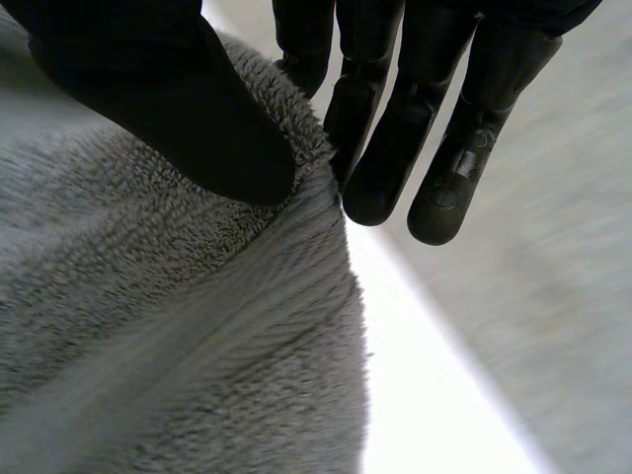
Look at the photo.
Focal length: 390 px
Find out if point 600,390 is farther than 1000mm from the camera no
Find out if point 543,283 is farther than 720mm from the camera no
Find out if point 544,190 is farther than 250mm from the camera yes
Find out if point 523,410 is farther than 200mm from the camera yes
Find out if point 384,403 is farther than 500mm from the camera no
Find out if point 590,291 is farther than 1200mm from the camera no
